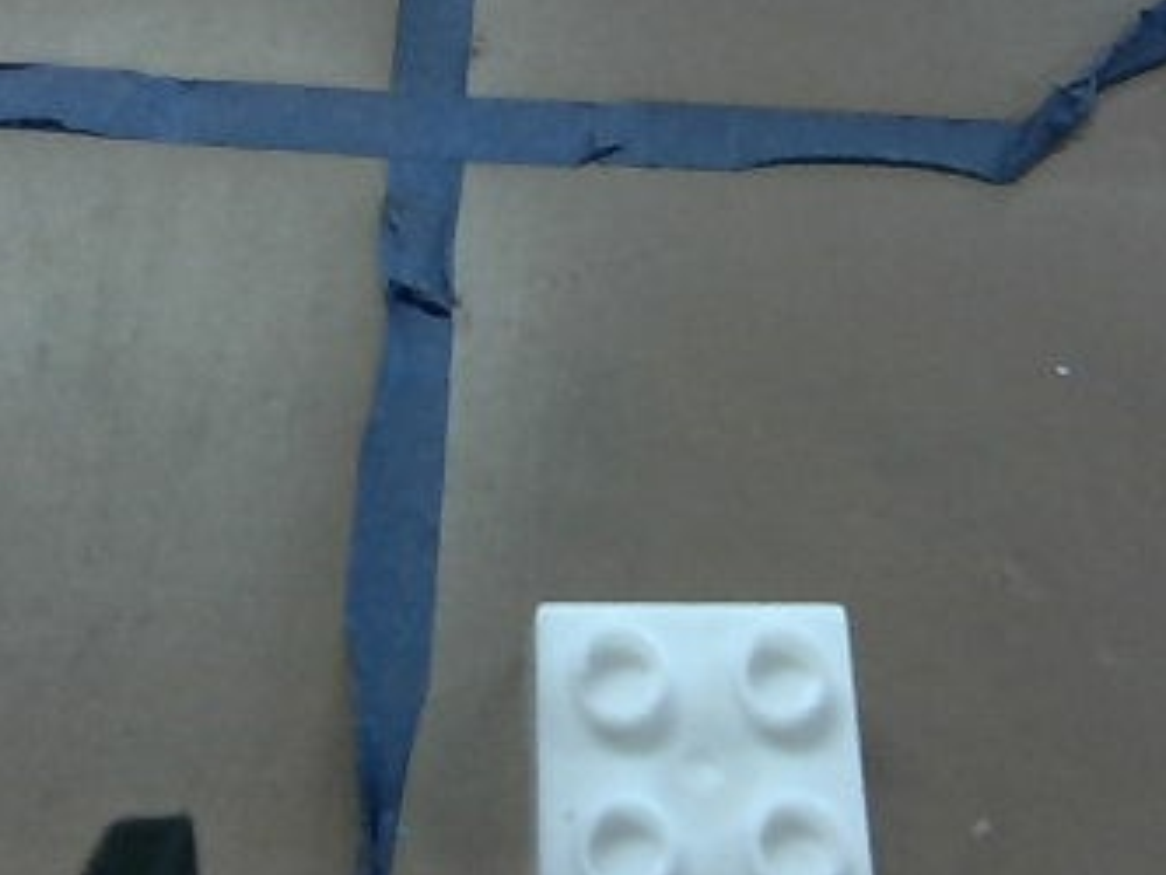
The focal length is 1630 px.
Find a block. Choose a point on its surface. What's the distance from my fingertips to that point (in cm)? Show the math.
Where the fingertips would meet: pixel (683, 852), depth ≈ 16.0 cm
Block: pixel (702, 806), depth ≈ 15.8 cm
Ahead = object depth - fingertip depth = 15.8 - 16.0 = -0.2 cm
Right of the fingertips ≈ 0.2 cm
Down from the fingertips ≈ -0.5 cm
Straight-line distance = √(ahead² + right² + down²) = √((-0.2)² + 0.2² + (-0.5)²) = 0.6 cm
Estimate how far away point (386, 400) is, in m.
0.195
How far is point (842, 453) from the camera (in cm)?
19.6
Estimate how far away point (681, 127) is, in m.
0.215
